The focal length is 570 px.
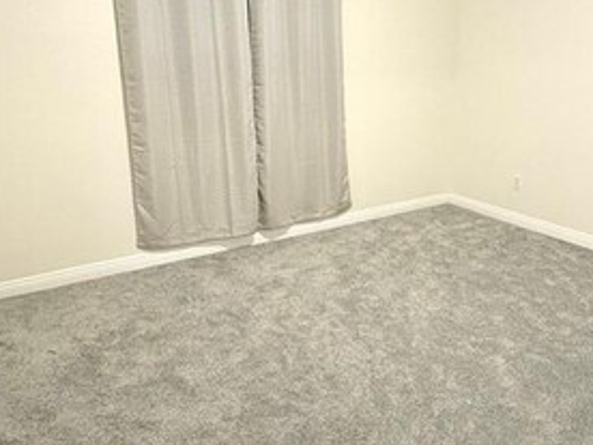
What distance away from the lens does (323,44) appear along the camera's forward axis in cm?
363

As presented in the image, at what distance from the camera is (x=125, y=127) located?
10.7 ft

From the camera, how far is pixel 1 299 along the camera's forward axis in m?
3.14

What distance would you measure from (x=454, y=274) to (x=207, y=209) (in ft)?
5.02

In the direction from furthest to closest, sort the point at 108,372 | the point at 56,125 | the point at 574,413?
the point at 56,125
the point at 108,372
the point at 574,413

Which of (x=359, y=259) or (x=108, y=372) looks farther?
(x=359, y=259)

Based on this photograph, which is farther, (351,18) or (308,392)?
(351,18)

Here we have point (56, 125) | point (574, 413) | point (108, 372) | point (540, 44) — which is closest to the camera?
point (574, 413)

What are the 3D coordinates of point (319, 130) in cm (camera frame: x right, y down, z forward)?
(17, -61, 377)

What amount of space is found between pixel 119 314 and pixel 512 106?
2959 mm

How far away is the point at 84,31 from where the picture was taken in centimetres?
303

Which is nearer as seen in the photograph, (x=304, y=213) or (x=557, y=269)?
(x=557, y=269)

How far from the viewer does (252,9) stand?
11.0 feet

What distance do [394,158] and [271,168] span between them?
1.13 metres

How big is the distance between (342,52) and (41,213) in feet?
6.80

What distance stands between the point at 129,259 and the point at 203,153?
754 millimetres

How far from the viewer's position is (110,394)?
229cm

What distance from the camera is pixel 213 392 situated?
7.47 feet

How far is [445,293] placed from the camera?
10.0ft

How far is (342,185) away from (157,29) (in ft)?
5.25

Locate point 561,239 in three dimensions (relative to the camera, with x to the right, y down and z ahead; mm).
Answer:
(1845, 117, 3768)

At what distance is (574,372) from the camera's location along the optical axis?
2273mm

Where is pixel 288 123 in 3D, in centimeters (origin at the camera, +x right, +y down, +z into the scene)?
(-2, -63, 364)
